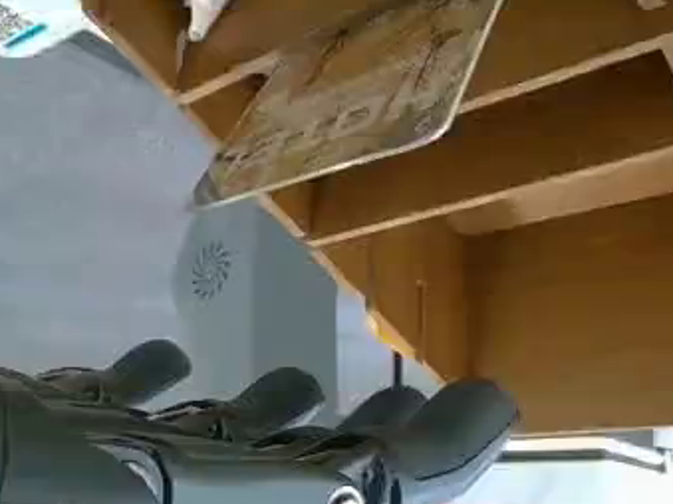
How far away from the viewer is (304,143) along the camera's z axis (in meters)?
0.134

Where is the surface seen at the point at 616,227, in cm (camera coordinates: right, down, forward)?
(7.6, -0.7, 24.4)

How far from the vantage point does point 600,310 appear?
240 millimetres

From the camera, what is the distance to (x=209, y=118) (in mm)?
195

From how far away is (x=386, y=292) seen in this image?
0.238 metres

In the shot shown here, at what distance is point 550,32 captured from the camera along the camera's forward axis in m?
0.156

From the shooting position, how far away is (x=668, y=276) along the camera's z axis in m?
0.232

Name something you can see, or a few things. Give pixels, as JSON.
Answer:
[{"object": "card", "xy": [364, 82]}]

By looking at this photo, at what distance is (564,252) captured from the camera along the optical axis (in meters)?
0.252

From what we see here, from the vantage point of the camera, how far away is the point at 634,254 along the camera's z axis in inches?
9.40
